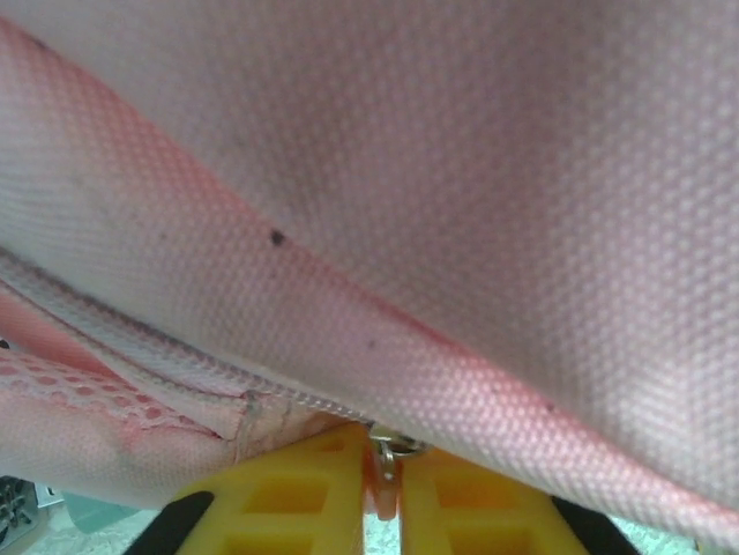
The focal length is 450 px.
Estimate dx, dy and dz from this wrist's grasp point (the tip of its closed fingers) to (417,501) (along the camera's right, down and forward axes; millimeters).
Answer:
(5, -4, -30)

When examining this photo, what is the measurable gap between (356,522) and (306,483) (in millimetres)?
15

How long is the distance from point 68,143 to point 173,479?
0.059 metres

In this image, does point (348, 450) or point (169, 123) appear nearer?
point (169, 123)

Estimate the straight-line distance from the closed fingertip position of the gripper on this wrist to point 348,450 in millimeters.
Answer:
18

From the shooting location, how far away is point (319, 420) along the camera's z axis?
78 mm

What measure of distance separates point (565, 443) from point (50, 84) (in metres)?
0.069

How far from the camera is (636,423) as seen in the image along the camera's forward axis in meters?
0.049

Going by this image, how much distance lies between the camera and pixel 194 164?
0.168 ft

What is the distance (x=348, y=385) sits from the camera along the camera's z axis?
0.061 metres

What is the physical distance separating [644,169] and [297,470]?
2.47 inches

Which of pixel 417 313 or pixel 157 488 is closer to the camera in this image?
pixel 417 313

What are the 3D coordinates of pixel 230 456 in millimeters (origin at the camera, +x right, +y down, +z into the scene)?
(-25, 30, 77)

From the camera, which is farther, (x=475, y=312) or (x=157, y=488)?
(x=157, y=488)

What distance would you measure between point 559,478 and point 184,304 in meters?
0.051

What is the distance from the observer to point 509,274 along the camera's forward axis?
51 millimetres

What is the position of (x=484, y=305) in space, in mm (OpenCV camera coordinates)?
(13, 3, 53)

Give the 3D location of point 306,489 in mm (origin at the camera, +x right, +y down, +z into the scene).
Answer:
(-11, 33, 70)

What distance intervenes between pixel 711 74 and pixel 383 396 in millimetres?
47

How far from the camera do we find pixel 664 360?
46 mm

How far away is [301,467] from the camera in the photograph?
72 mm

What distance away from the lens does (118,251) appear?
0.056 m

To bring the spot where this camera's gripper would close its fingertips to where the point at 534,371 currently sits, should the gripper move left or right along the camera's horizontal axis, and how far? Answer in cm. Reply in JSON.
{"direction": "right", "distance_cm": 1.7}

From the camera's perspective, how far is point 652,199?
0.045m
